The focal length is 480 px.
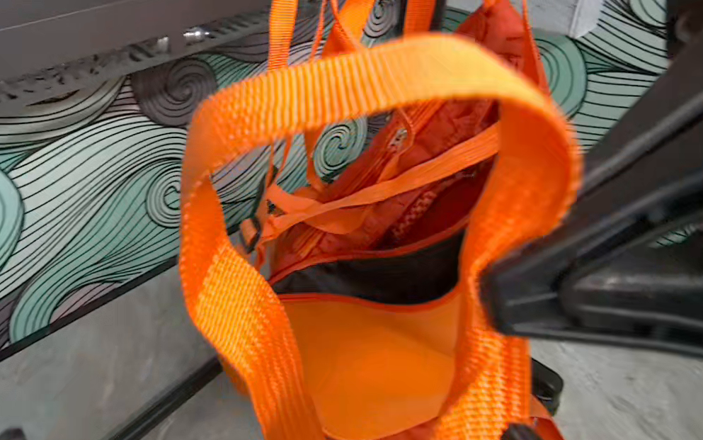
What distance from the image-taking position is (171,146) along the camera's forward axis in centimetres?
63.9

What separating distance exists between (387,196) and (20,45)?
0.988 feet

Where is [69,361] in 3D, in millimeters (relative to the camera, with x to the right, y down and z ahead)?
(-346, 163, 548)

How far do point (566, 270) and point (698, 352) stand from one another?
1.15 inches

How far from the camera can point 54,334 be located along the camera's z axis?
0.57m

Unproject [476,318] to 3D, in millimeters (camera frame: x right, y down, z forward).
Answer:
(26, 19, 113)

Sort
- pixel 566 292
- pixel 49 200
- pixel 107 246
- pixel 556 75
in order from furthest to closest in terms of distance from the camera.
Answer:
1. pixel 556 75
2. pixel 107 246
3. pixel 49 200
4. pixel 566 292

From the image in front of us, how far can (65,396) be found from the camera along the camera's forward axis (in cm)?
51.6

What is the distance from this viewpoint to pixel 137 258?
67.4cm

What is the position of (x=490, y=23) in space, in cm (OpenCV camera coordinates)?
(10.2, -14.1, 37.5)

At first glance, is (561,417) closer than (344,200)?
No

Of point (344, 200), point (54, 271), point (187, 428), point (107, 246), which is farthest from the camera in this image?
point (107, 246)

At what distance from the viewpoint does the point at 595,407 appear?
57.3 cm

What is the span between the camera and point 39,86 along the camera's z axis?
0.34 metres

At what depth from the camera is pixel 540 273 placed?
103mm

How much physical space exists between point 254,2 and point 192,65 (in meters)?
0.19

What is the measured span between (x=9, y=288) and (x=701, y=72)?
0.68 m

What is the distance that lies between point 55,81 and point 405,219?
300 mm

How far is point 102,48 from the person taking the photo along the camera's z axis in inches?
14.16

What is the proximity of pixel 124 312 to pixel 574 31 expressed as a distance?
65.7 centimetres

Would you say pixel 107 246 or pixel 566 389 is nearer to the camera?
pixel 566 389

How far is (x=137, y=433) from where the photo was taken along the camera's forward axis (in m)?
0.49

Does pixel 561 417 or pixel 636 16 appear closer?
pixel 561 417
